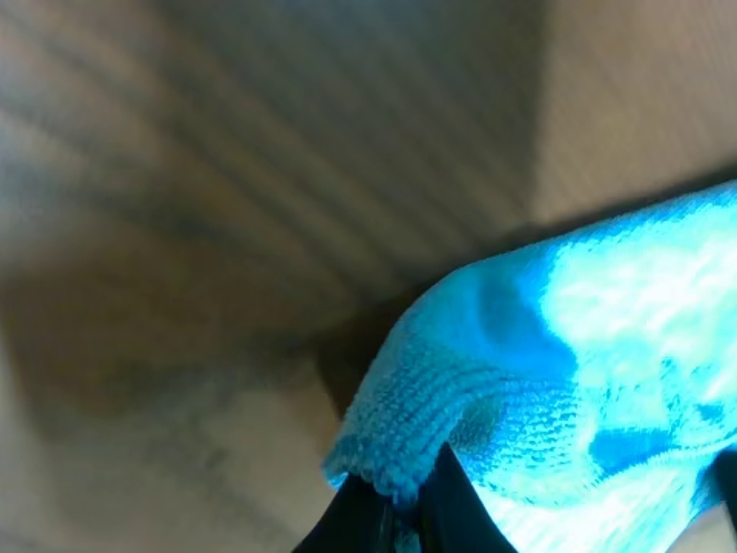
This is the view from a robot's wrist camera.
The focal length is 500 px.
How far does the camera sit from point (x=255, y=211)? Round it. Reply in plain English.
It's 4 inches away.
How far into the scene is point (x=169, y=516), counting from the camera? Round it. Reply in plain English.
Estimated at 4 inches.
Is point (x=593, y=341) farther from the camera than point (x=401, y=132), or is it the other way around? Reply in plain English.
Point (x=593, y=341) sits farther back.
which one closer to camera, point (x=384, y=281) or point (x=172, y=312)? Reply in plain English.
Point (x=172, y=312), I think.
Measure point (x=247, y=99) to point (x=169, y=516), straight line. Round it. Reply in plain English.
4 inches
